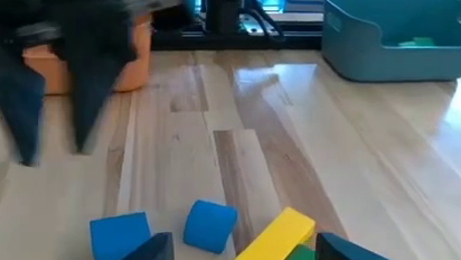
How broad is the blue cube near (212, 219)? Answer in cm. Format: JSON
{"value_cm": 3.2}
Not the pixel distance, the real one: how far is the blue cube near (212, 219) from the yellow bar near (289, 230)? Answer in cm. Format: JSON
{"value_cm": 5.5}
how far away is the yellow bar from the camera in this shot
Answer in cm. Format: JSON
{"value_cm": 25.7}
